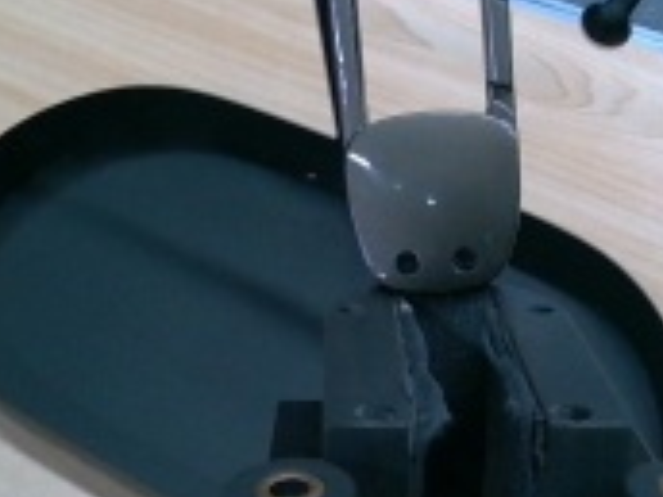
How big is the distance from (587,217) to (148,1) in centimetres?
26.1

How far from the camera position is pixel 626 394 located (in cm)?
29.4

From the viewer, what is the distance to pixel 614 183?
356 millimetres

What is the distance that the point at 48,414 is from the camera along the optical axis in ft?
1.035

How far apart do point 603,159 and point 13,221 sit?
258mm

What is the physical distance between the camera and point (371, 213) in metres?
0.117

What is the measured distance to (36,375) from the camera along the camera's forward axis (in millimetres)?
326

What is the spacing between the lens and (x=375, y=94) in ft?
1.316

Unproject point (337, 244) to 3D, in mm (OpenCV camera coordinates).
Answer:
(3, -1, 347)

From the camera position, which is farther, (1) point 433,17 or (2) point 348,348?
(1) point 433,17

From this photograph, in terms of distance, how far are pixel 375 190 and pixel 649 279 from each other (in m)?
0.242

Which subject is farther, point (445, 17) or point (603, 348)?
point (445, 17)

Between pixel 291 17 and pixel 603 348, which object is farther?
pixel 291 17

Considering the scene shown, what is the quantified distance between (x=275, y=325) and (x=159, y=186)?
92 millimetres

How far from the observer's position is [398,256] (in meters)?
0.120

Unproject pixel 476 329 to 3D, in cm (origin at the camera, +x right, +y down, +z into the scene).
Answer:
(1.9, 1.1, 10.7)

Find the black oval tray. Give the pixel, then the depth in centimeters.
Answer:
[75, 310], 34.2 centimeters

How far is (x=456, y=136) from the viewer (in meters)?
0.114

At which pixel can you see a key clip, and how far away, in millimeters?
(429, 132), 114 millimeters
